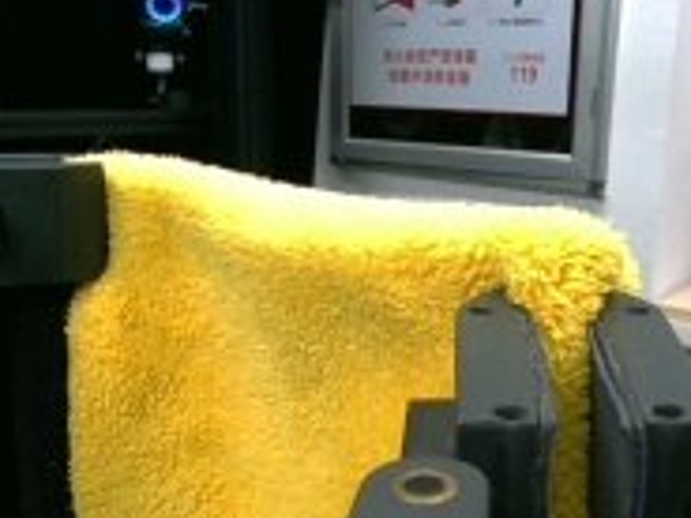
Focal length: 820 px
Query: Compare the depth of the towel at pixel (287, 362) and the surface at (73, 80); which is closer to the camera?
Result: towel at pixel (287, 362)
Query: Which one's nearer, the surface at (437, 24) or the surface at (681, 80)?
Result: surface at (681, 80)
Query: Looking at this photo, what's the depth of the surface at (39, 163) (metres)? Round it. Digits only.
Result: 0.2
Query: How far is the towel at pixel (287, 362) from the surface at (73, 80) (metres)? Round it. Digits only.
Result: 1.4
